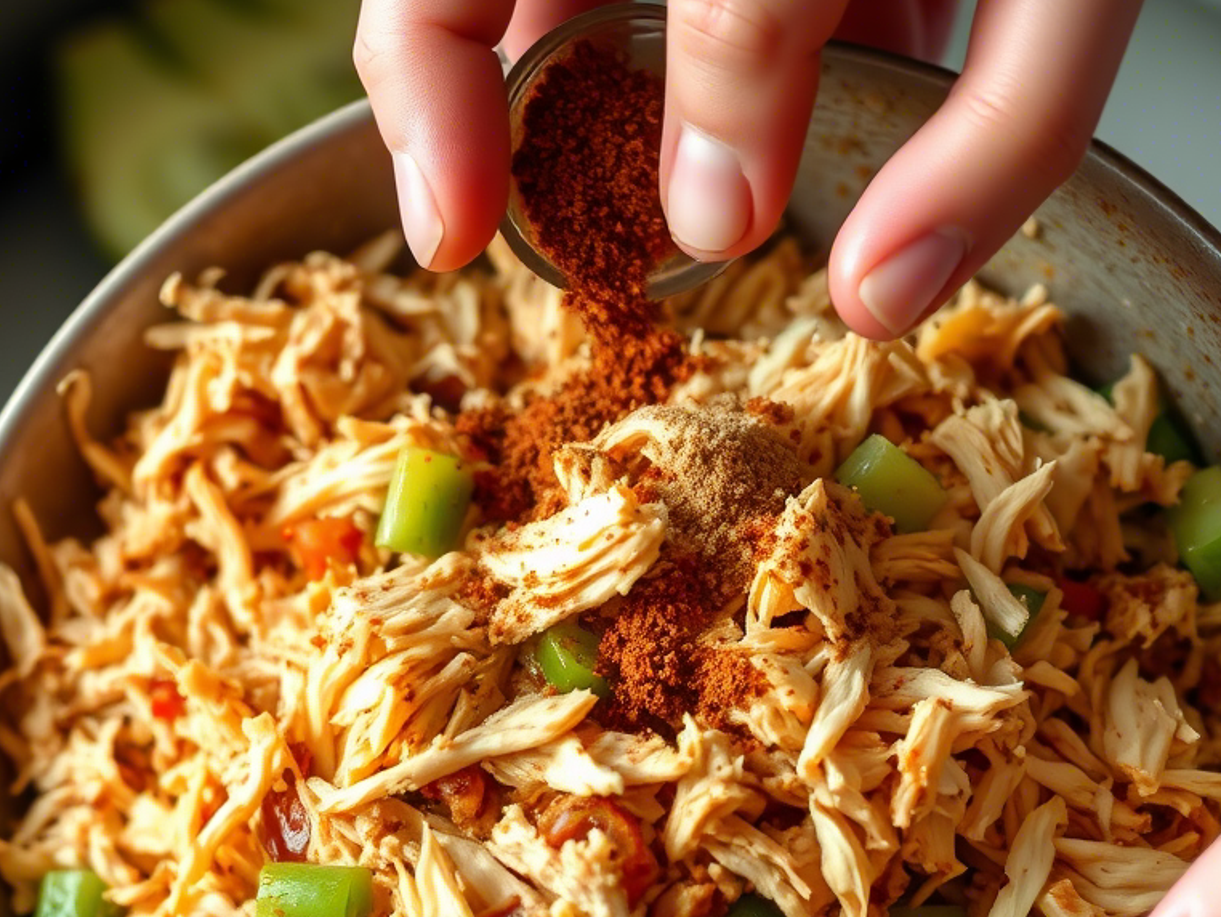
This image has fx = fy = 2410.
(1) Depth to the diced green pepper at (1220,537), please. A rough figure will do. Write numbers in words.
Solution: Forty-five centimetres
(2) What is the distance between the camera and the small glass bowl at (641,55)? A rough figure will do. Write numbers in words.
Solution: Forty-five centimetres
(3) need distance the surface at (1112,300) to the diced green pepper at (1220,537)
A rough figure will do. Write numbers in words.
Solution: Five centimetres
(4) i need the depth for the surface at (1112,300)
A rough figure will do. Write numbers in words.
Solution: Forty-seven centimetres
